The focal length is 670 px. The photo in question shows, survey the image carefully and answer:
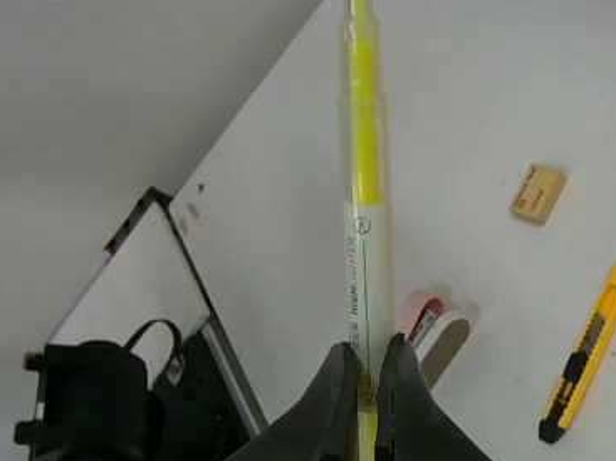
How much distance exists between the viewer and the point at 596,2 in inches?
16.41

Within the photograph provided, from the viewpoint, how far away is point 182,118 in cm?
71.6

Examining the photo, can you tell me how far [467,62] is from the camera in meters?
0.482

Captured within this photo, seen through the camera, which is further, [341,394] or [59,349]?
[59,349]

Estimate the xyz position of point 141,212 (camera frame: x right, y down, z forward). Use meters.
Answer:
(-0.178, -0.019, 0.757)

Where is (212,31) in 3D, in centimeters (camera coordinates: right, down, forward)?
(-9.0, -19.3, 67.4)

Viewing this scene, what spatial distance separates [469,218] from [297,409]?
0.345m

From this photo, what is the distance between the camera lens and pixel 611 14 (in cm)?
40.6

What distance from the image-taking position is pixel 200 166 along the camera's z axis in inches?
27.55

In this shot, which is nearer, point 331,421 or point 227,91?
point 331,421

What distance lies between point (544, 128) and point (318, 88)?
248mm

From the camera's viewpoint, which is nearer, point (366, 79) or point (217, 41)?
point (366, 79)

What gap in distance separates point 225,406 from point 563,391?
0.285 m

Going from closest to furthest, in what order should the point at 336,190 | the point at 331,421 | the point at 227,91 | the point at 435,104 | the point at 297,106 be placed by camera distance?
the point at 331,421 < the point at 435,104 < the point at 336,190 < the point at 297,106 < the point at 227,91

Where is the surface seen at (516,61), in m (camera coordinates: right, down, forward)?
(0.143, -0.117, 0.449)

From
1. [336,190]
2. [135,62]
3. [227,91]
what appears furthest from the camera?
[227,91]

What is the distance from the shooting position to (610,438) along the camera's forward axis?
1.015 feet

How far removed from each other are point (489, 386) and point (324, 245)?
0.629 ft

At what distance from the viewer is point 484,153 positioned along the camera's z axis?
0.439 meters

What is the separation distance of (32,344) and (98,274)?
0.388ft

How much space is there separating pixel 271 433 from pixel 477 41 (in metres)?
0.444

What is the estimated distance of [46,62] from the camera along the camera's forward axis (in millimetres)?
642

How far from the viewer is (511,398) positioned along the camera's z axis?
1.173ft
